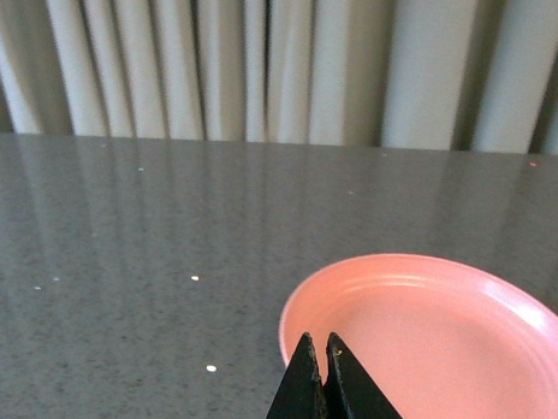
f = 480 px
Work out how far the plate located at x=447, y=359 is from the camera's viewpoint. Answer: Depth: 12.8 inches.
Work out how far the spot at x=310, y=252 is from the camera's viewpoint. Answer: Depth: 17.8 inches.
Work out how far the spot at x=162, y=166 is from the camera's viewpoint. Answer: Depth: 24.9 inches.
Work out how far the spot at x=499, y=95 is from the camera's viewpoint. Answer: Depth: 25.9 inches.
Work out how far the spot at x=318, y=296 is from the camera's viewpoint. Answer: Depth: 14.0 inches.
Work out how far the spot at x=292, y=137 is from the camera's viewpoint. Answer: Depth: 27.2 inches.
